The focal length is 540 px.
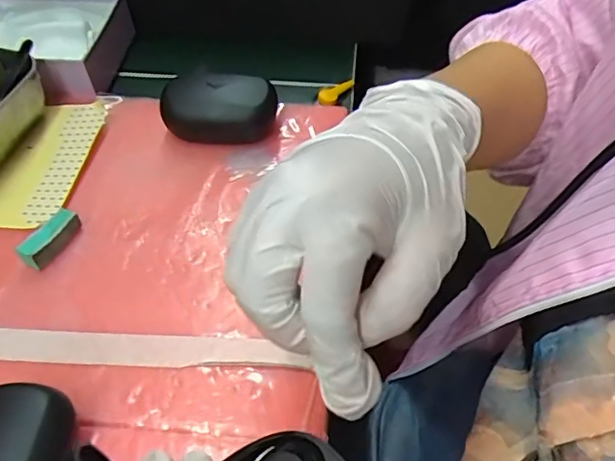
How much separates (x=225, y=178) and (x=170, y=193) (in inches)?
1.57

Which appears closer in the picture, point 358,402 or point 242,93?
point 358,402

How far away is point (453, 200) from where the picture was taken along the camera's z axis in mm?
204

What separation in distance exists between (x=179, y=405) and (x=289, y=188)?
0.518ft

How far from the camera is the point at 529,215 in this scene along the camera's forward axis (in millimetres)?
349

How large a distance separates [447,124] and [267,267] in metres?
0.10

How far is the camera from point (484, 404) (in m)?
0.27

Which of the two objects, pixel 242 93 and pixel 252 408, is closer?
pixel 252 408

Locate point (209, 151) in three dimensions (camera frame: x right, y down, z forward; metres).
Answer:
(-0.074, -0.060, 0.409)

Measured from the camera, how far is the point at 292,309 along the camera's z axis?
196 mm

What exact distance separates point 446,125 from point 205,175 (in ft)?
0.71

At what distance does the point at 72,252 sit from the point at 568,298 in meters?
0.29

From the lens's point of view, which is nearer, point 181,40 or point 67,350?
point 67,350

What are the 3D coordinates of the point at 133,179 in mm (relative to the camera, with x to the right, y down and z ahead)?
(-126, -37, 391)

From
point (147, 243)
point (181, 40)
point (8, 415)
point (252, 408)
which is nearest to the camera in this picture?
point (8, 415)

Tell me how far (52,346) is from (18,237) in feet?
0.28

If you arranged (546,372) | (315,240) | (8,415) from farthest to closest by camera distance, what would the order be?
1. (8,415)
2. (546,372)
3. (315,240)

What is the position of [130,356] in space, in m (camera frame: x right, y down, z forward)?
(-0.100, 0.072, 0.306)

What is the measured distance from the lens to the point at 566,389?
0.20 meters

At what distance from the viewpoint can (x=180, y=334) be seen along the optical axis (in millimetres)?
314

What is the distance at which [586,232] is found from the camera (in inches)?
8.67

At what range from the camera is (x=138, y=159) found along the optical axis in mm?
403

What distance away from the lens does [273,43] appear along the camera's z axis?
485 mm
